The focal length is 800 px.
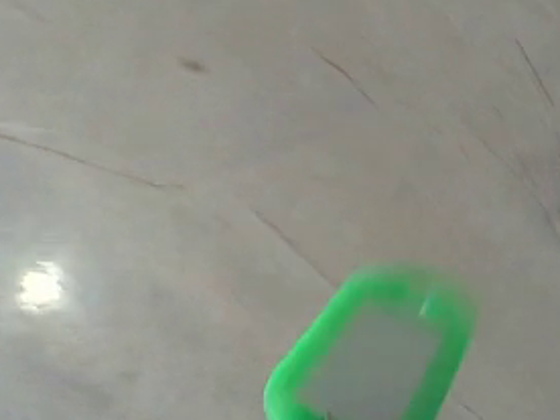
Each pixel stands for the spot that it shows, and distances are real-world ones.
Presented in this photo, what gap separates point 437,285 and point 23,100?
0.109 metres

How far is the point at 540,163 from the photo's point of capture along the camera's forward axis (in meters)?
0.176

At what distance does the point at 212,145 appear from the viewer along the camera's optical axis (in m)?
0.189

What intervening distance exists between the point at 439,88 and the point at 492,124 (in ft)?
0.047

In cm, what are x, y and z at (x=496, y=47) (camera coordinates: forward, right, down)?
(17.4, 4.8, -3.6)

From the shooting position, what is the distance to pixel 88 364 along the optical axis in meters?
0.204

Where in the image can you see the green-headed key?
[370,368]

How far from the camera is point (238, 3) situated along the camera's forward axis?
183 mm

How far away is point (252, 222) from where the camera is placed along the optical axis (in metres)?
0.190

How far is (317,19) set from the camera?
18.1cm

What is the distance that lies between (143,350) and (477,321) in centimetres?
8.2

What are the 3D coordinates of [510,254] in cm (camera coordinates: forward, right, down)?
(18.1, 5.3, 1.0)

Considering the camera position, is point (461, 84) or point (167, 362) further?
point (167, 362)

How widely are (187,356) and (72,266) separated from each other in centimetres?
3.6

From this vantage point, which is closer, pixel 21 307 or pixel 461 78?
pixel 461 78

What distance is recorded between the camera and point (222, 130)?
188 millimetres

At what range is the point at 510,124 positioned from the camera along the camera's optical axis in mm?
176
